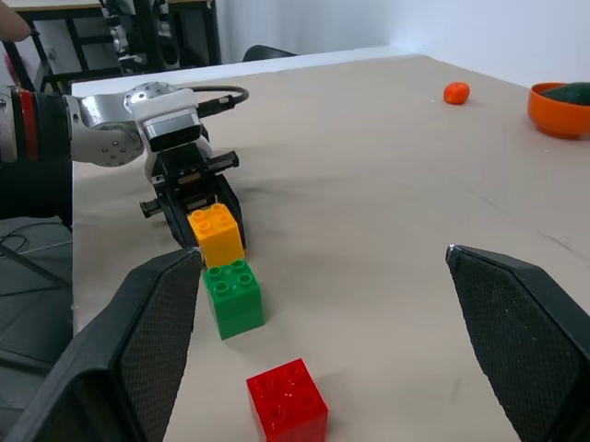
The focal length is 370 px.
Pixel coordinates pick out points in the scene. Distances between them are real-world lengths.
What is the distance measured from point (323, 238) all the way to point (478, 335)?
23.6 centimetres

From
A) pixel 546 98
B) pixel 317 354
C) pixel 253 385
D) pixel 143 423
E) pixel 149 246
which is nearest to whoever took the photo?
pixel 143 423

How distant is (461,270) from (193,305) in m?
0.068

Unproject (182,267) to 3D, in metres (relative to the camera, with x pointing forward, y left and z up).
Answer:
(0.084, 0.025, -0.011)

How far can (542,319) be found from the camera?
0.064 meters

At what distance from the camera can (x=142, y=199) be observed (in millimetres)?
373

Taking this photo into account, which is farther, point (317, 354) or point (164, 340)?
point (317, 354)

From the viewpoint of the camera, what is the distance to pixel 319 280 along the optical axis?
11.06 inches

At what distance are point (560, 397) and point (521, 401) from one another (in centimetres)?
1.2

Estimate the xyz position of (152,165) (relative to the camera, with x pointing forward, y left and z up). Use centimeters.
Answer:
(30.7, 11.7, 4.6)

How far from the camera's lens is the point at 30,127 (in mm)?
287

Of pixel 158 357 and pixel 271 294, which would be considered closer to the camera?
pixel 158 357

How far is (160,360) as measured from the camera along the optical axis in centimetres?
7.1

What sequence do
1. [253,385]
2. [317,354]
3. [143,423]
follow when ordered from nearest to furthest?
[143,423] < [253,385] < [317,354]

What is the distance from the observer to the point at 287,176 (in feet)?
1.344

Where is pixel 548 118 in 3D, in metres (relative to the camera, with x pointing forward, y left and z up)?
(0.504, -0.358, 0.141)

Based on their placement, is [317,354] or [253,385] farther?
[317,354]

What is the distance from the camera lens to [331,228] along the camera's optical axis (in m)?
0.334

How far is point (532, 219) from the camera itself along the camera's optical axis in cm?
34.9

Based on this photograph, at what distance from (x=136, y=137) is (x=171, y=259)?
0.941 feet

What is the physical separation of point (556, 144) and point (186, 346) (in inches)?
22.67

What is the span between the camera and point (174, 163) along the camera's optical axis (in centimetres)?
29.6

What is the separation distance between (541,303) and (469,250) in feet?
0.085
